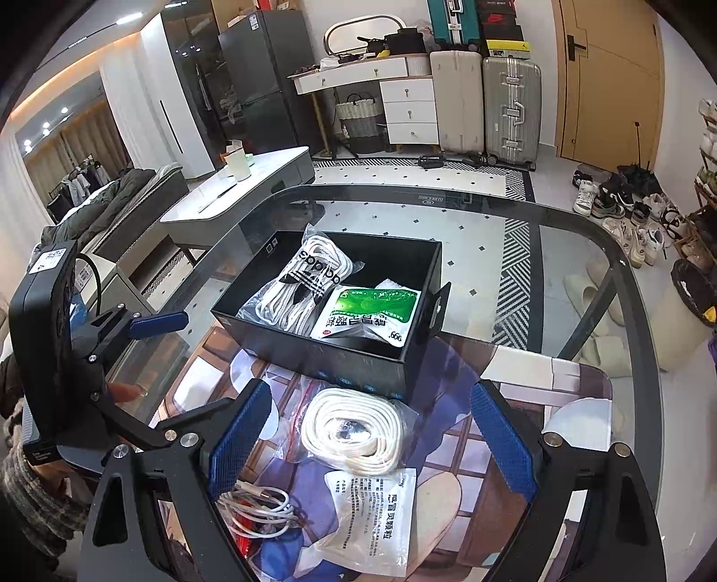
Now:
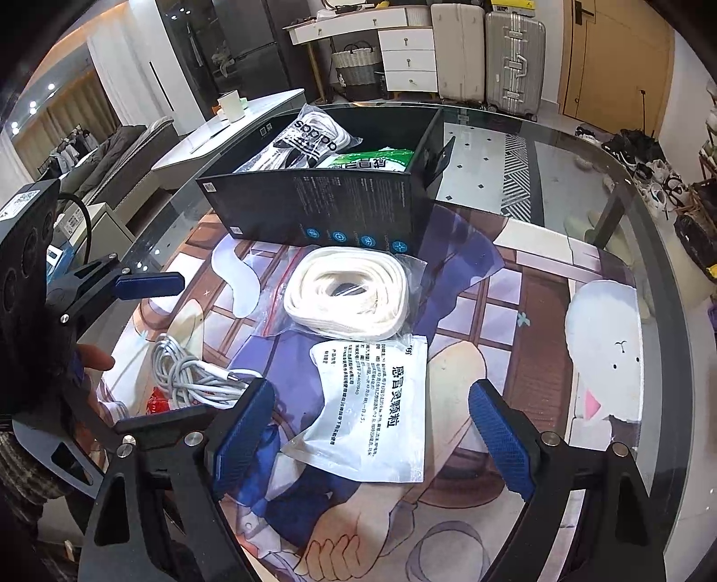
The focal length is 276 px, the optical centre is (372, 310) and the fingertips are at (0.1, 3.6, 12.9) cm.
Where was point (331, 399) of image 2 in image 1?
[343, 518]
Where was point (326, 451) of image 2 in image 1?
[339, 553]
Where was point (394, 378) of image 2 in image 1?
[389, 503]
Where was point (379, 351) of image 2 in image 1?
[378, 483]
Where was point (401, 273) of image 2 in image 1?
[397, 421]
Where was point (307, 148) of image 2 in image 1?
[313, 283]
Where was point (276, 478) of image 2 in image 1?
[301, 563]
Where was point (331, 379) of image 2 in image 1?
[342, 502]
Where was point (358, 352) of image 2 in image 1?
[362, 484]
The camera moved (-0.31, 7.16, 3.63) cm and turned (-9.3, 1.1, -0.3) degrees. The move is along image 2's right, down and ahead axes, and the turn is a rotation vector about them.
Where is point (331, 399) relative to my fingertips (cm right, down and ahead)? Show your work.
Match in image 1: (343, 518)
Lens distortion: too large to triangulate
Depth ≈ 12.3 cm
Right of the camera ≈ -1.9 cm
Down from the camera ≈ 4.2 cm
From the fingertips = (right, down, depth) - fingertips = (-1.9, 4.2, 12.3) - (0.1, 3.6, 12.9) = (-2.0, 0.6, -0.6) cm
Between the fingers? yes
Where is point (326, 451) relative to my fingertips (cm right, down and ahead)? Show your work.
Match in image 1: (339, 553)
Lens distortion: too large to triangulate
Depth ≈ 11.6 cm
Right of the camera ≈ -2.1 cm
Down from the camera ≈ 6.6 cm
From the fingertips = (right, down, depth) - fingertips = (-2.1, 6.6, 11.6) - (0.1, 3.6, 12.9) = (-2.2, 3.0, -1.3) cm
Between the fingers? no
